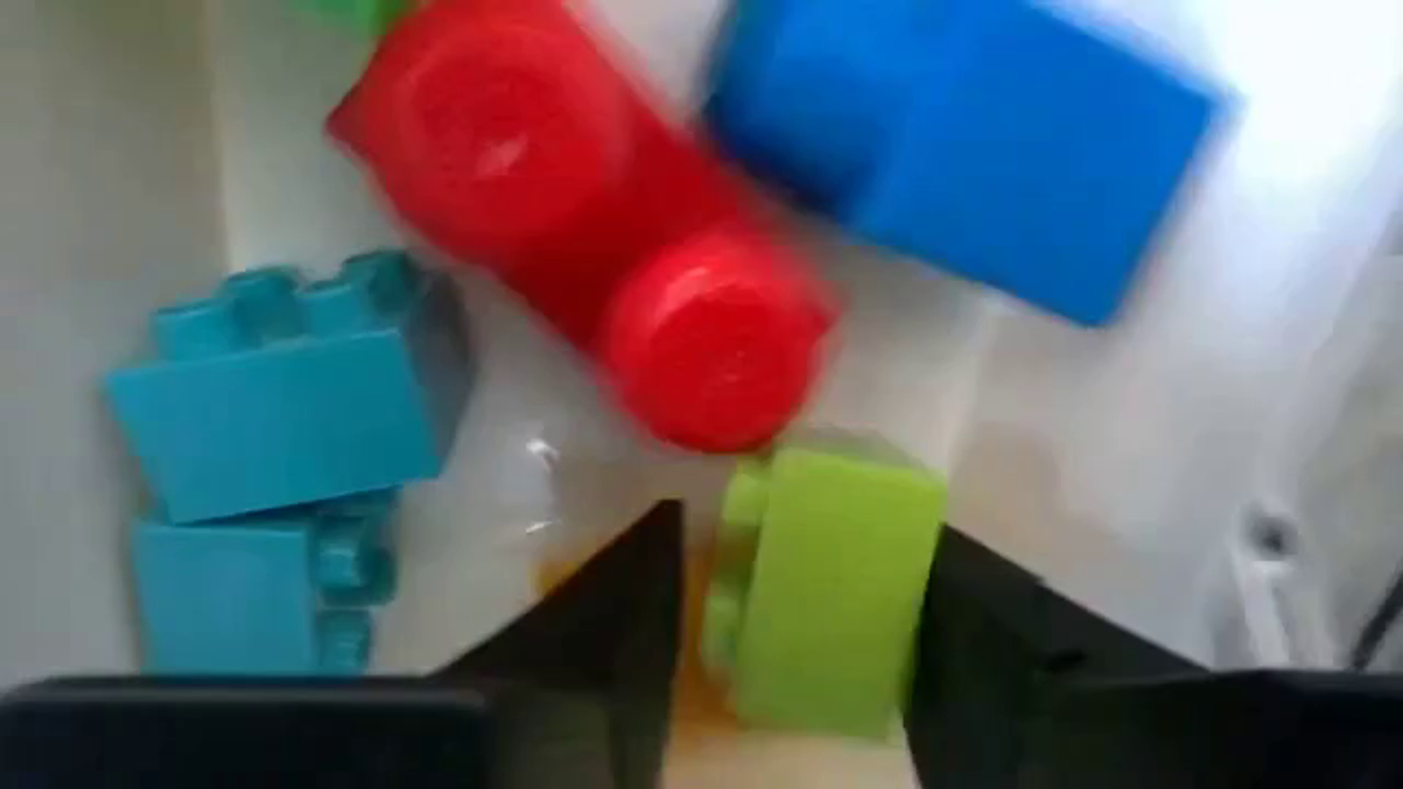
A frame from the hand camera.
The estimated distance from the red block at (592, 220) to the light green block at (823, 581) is 47 mm.
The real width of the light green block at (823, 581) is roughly 25 mm.
